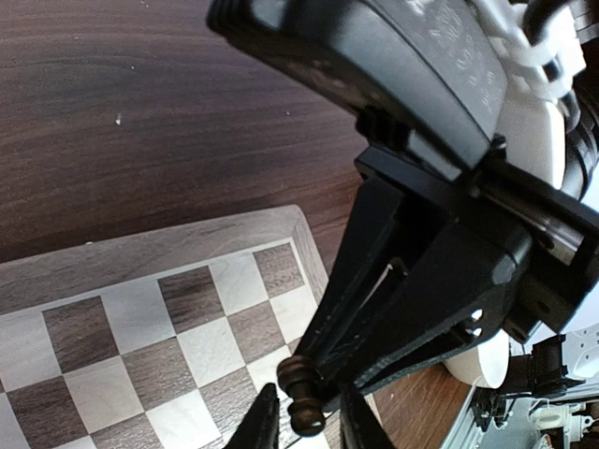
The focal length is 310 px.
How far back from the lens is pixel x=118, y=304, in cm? Maybe 12.9 centimetres.
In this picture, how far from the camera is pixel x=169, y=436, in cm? 12.2 centimetres or so.
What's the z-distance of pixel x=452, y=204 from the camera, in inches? Maybe 3.4 inches.
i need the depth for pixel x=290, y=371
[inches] Pixel x=290, y=371 sits about 3.8 inches away.
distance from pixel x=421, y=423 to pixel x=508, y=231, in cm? Estimated: 29.6 centimetres.
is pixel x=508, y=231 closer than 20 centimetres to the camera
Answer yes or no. yes
